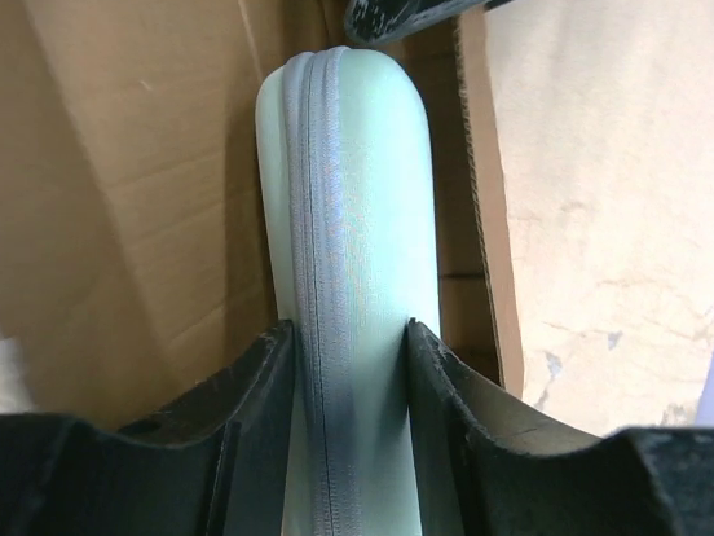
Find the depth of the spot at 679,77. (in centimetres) 36.8 cm
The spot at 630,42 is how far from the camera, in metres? 0.333 m
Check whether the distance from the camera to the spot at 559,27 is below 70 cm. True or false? true
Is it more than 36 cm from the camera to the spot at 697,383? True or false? true
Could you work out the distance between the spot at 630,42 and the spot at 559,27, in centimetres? 6.9 cm
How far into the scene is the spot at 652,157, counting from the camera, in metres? 0.377 m
